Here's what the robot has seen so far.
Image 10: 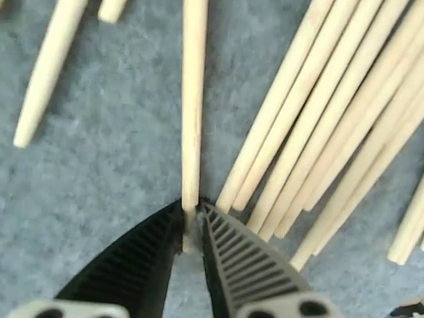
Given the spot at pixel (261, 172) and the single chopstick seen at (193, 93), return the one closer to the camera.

The single chopstick seen at (193, 93) is the nearer one.

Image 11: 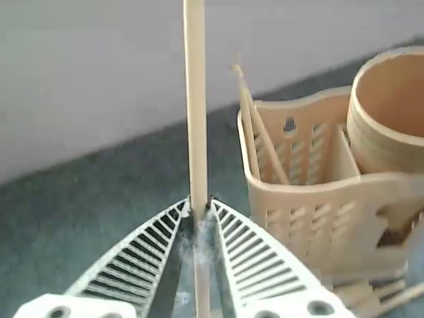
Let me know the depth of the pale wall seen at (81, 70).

380 millimetres, roughly.

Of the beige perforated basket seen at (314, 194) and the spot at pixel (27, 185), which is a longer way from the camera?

The spot at pixel (27, 185) is farther.

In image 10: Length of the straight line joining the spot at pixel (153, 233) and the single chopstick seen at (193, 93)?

Best guess: 46 millimetres.

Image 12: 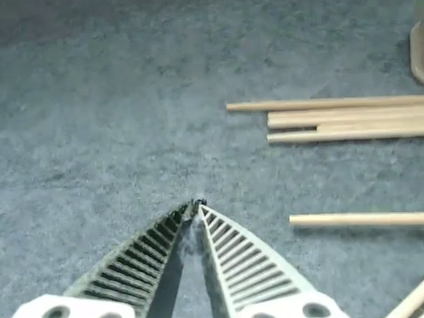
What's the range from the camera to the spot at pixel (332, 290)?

Somewhere near 163 millimetres.

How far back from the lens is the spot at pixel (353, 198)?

I'd say 187 millimetres.

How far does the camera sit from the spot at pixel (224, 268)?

That's 91 millimetres.

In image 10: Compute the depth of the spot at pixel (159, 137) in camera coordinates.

About 102 millimetres.

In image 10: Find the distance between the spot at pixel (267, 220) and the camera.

129 millimetres from the camera.

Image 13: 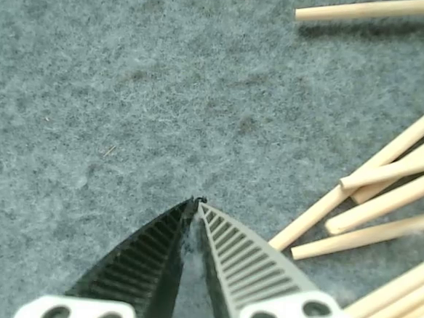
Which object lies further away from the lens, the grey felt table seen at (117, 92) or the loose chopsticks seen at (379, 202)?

The grey felt table, by depth.

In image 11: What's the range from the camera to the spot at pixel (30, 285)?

348 millimetres, roughly.

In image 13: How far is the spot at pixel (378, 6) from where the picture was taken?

Its depth is about 124 millimetres.

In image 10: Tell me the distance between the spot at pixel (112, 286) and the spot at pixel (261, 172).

It comes to 59 millimetres.

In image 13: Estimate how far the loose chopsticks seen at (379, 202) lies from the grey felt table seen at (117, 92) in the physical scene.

Just about 109 millimetres.

